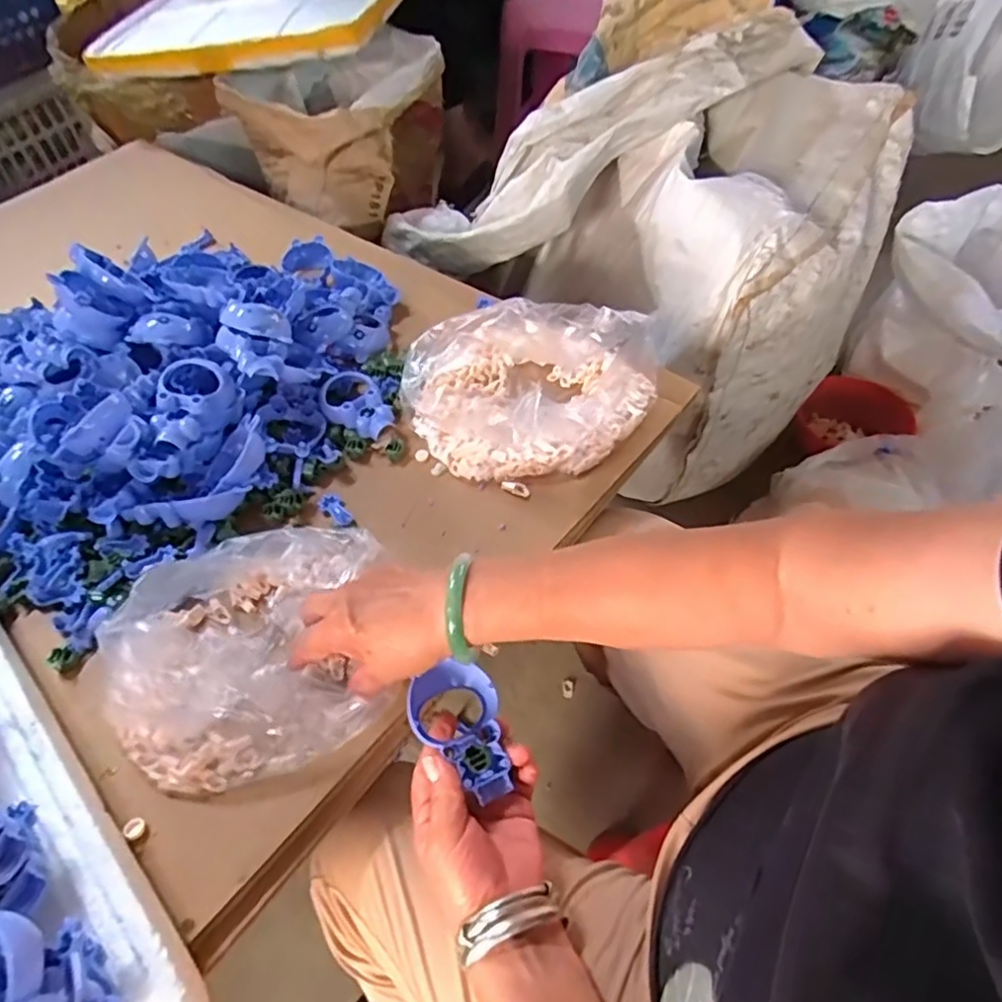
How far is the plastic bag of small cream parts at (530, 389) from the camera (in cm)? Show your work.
Edge pixels: (400, 389), (656, 389)
Real span: about 22.8 cm
Span in pixels = 656 - 400 = 256 px
Focal length: about 640 px
Distance = focal length * real span / span in pixels = 640 * 22.8 / 256 = 57.0 cm
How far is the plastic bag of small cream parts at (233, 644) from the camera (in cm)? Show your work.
Edge pixels: (104, 697), (390, 697)
Real span: about 20.0 cm
Span in pixels = 390 - 104 = 286 px
Distance = focal length * real span / span in pixels = 640 * 20.0 / 286 = 44.8 cm
